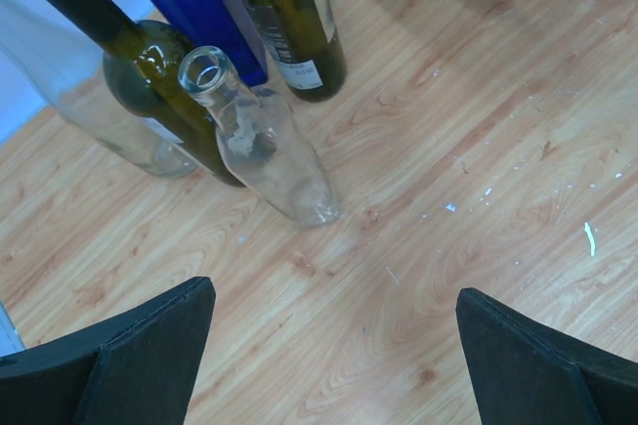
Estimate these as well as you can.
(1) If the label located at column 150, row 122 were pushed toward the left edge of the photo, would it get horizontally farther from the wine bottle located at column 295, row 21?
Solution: yes
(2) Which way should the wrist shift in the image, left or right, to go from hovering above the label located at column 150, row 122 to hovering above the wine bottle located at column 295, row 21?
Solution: right
